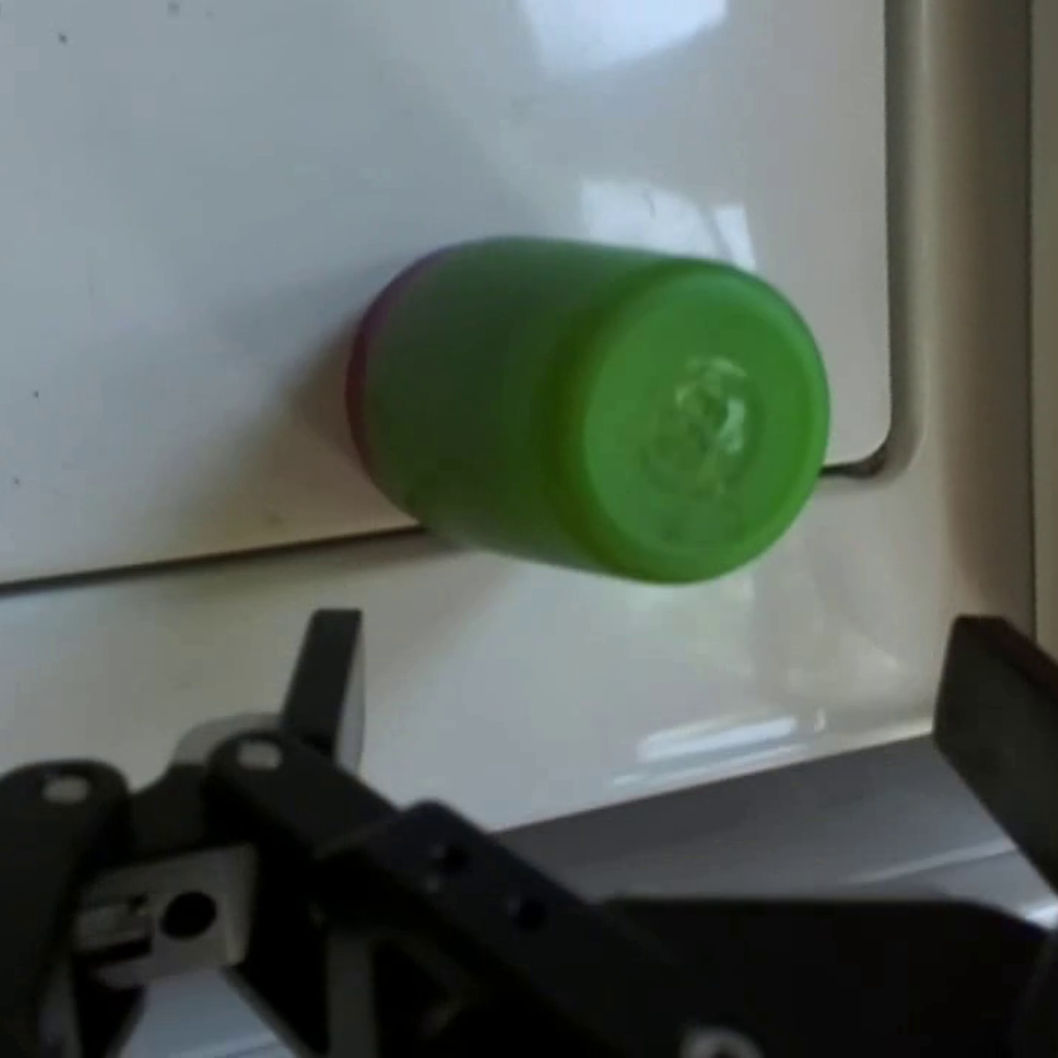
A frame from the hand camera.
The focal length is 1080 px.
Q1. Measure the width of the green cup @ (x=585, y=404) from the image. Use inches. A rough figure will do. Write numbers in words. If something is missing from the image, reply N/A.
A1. Two inches

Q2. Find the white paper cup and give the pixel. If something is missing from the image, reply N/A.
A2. N/A

